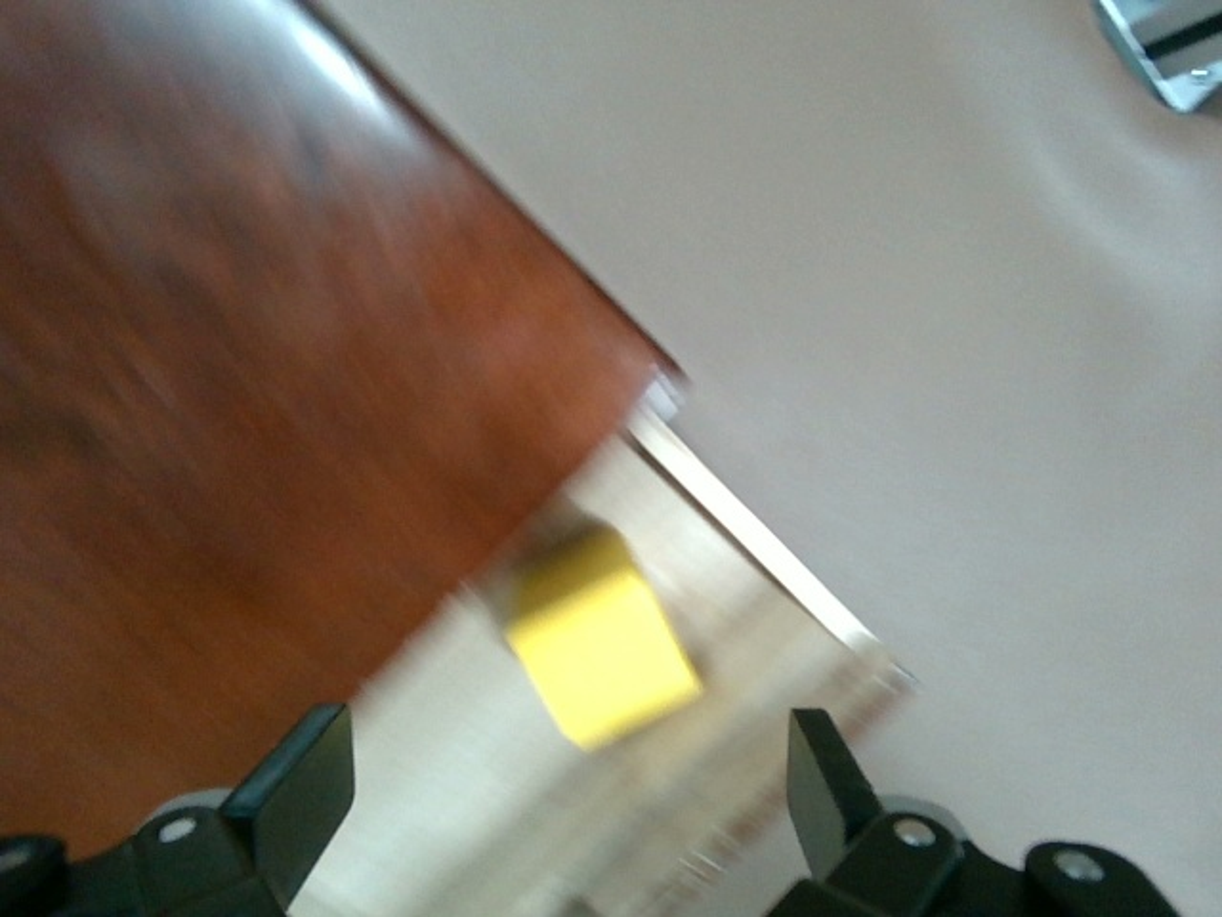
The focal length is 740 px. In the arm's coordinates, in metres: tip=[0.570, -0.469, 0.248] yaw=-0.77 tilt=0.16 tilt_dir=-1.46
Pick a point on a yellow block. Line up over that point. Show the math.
Yellow block: at (600, 640)
Going straight down, the gripper lands at: (554, 604)
Offset right in the image ≈ 0.015 m
Offset up in the image ≈ -0.014 m
Image right, in the arm's axes = (cos(yaw), sin(yaw)) = (cos(-0.77), sin(-0.77)) = (0.718, -0.696)
Image up, in the arm's axes = (-sin(yaw), cos(yaw)) = (0.696, 0.718)
Move = offset right × image right + offset up × image up = 0.015 × (0.718, -0.696) + (-0.014) × (0.696, 0.718) = (0.001, -0.020) m
New position = tip + move = (0.570, -0.469) + (0.001, -0.020) = (0.571, -0.489) m
Length of the move = √(0.001² + (-0.020)²) = 0.02002 m
Lined up already (within 0.02 m)? 0.02002 ≥ 0.02, so no
